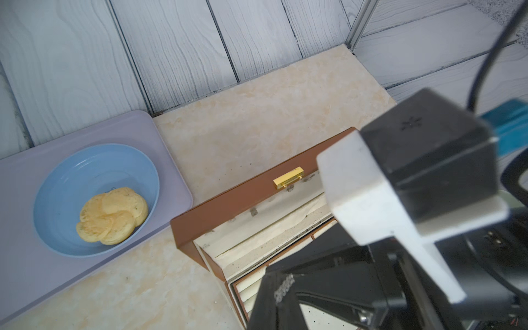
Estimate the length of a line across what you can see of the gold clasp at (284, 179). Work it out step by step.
Real size ≈ 3.3 cm
Edge pixels: (275, 185), (303, 170)
Apparent size = sqrt((303 - 275)^2 + (185 - 170)^2) = 32 px
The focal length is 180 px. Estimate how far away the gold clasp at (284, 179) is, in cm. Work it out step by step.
Depth = focal length * real size / apparent size = 180 * 3.3 / 32 = 18.6 cm
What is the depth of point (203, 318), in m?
0.31
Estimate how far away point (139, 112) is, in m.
0.41
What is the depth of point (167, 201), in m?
0.36
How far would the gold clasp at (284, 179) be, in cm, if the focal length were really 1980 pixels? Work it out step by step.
Depth = focal length * real size / apparent size = 1980 * 3.3 / 32 = 204.2 cm
